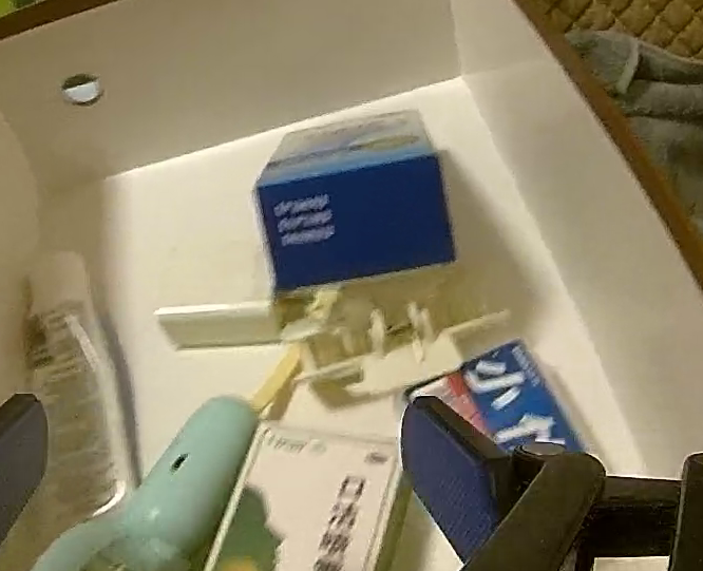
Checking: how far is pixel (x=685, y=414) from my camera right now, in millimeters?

225

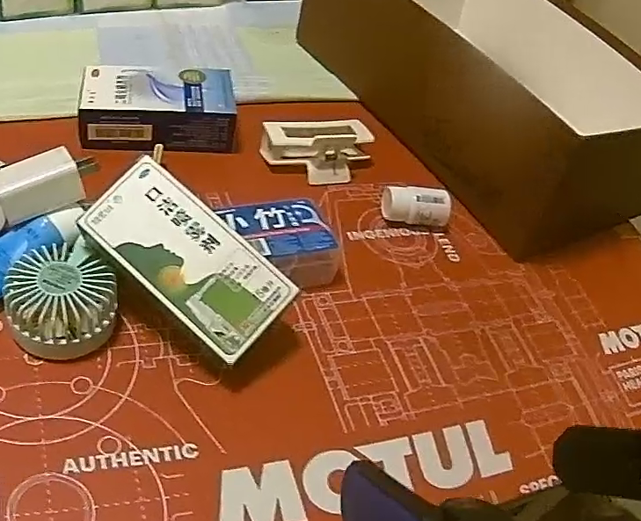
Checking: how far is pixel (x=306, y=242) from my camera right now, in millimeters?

405

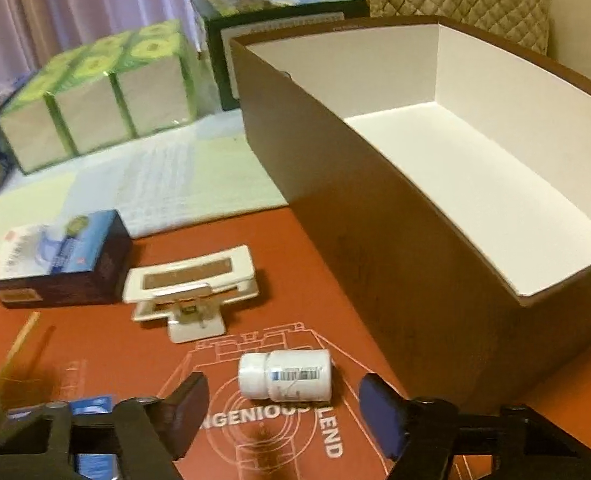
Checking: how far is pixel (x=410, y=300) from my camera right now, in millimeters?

168

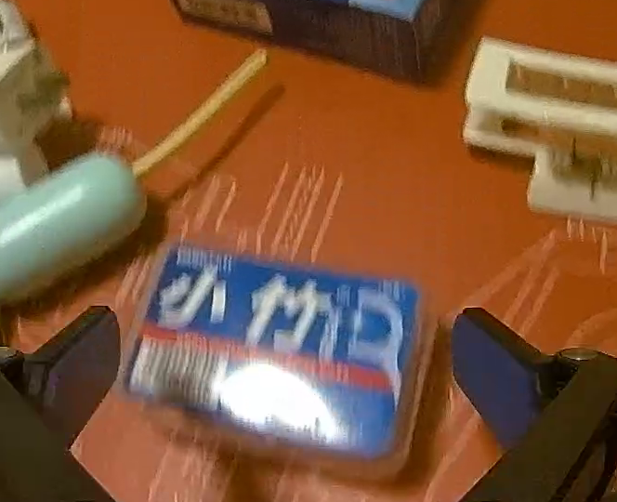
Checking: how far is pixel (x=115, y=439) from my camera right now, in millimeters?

211

